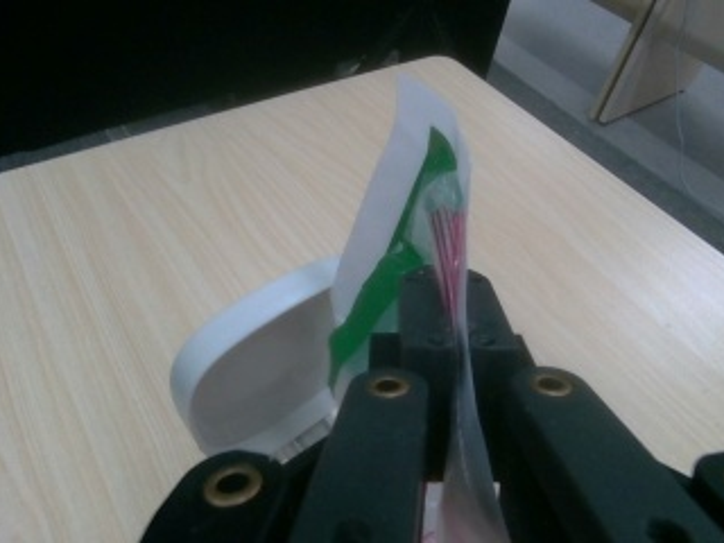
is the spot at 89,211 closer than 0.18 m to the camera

nope

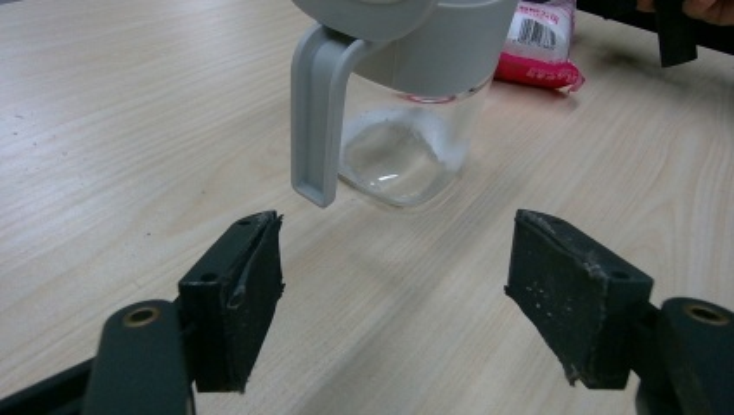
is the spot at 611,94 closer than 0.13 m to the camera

nope

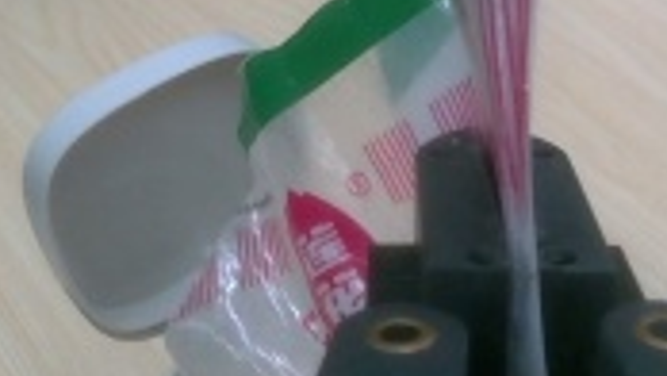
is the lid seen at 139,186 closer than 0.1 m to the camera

nope

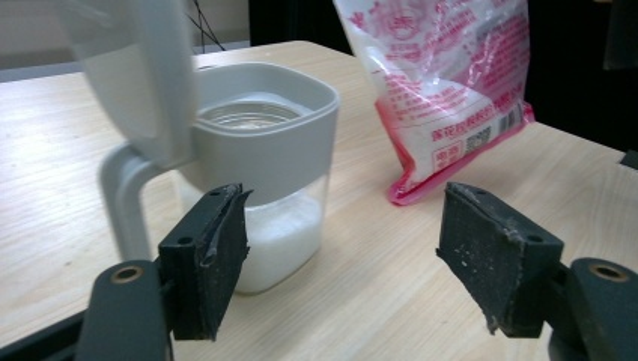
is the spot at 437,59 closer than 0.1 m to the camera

nope

